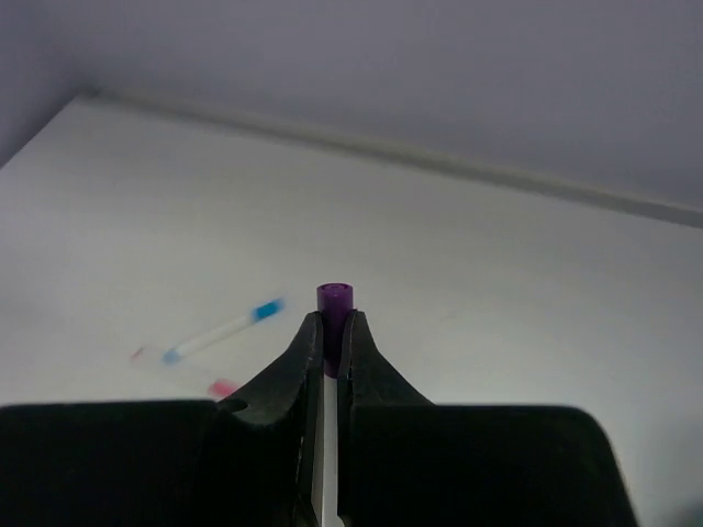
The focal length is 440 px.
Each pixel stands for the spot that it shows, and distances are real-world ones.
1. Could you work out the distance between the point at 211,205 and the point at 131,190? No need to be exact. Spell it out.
eleven centimetres
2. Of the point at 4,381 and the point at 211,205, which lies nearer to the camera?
the point at 4,381
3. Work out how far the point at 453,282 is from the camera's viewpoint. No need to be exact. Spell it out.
forty-five centimetres
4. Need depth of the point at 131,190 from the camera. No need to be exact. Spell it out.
fifty-five centimetres
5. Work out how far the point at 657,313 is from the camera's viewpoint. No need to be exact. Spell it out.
forty-two centimetres
